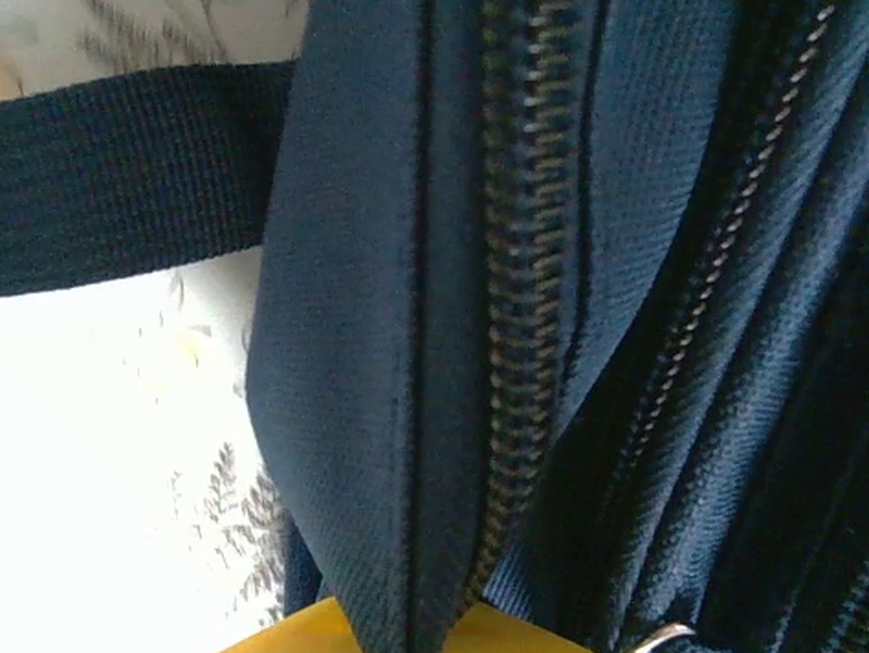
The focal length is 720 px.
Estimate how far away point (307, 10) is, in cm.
13.1
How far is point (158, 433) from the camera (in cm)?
14.6
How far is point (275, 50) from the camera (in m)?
0.13
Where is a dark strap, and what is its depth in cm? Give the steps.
Pixel: (11, 204)
Opposite edges: (23, 99), (60, 288)
Span in the image = √((60 − 23)² + (288 − 99)²) = 193 px
Actual span ≈ 2.8 cm
Depth = focal length × actual span / span in the image = 720 × 2.8 / 193 = 10.4 cm
